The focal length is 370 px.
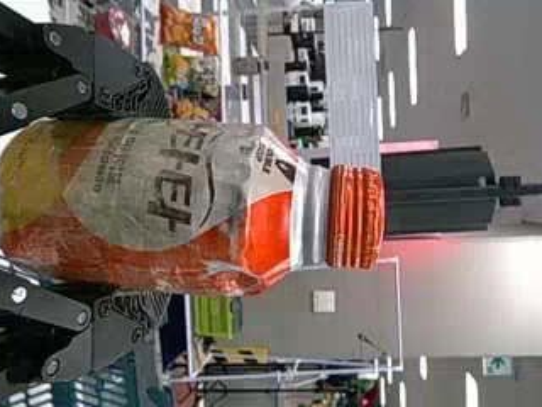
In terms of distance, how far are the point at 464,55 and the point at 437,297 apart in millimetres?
2975

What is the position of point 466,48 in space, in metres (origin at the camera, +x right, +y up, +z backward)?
(2.078, 1.651, -3.690)

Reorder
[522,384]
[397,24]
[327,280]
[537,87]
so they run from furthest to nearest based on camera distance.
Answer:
[397,24] → [522,384] → [537,87] → [327,280]

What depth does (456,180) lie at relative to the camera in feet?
4.35

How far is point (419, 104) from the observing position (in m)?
5.66

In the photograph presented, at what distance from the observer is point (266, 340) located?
224.5cm

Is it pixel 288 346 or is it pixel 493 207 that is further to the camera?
pixel 288 346

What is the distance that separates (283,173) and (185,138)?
38 mm

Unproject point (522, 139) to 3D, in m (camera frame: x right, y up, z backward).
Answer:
(1.943, 0.492, -2.647)

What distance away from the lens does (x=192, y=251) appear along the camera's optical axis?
0.413 ft

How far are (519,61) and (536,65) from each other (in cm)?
25.0

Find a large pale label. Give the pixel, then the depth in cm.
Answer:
(149, 182), 13.0 cm

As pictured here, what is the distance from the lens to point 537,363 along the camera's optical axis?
8.097ft

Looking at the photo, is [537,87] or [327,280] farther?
[537,87]

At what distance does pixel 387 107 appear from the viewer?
7151 mm

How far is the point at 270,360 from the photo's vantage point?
222.5 cm

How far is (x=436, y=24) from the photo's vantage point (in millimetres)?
4728

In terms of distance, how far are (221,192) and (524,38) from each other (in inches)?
133.39
